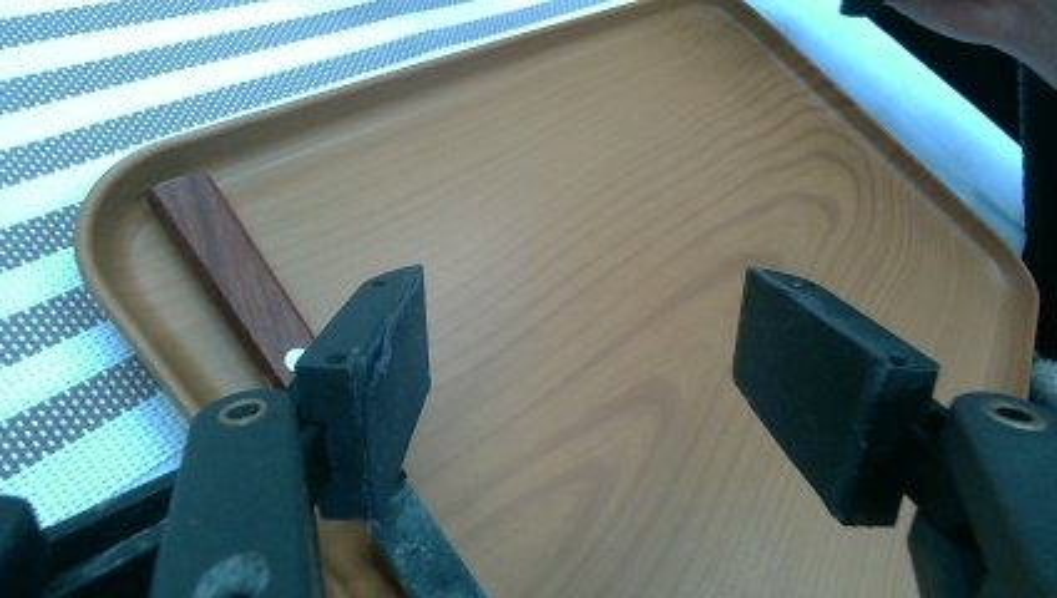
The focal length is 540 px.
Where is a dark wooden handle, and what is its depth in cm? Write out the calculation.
Pixel: (188, 203)
Edge pixels: (213, 290), (263, 257)
Apparent size = sqrt((263 - 213)**2 + (290 - 257)**2) = 60 px
Physical size ~ 1.4 cm
Distance = focal length * physical size / apparent size = 540 * 1.4 / 60 = 12.6 cm
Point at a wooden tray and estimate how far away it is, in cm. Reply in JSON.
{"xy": [626, 155], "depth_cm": 23.4}
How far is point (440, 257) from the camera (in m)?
0.171
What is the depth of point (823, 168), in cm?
29.8
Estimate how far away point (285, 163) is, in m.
0.166
